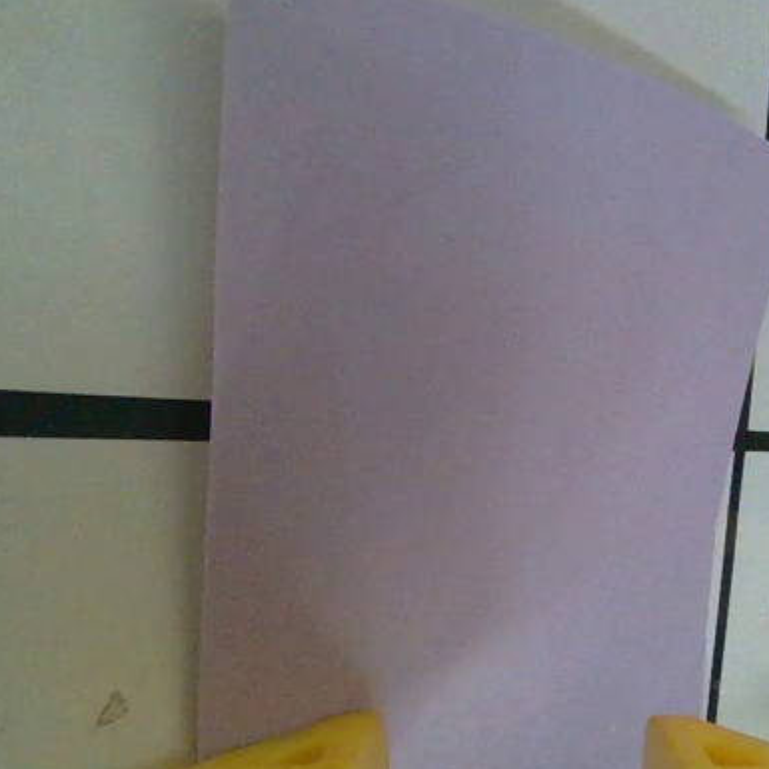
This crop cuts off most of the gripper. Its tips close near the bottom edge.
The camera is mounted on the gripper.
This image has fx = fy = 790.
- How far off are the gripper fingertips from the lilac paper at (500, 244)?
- 0.063 meters
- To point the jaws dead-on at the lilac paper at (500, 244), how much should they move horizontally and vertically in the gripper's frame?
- left: 0.002 meters, then up: 0.053 meters
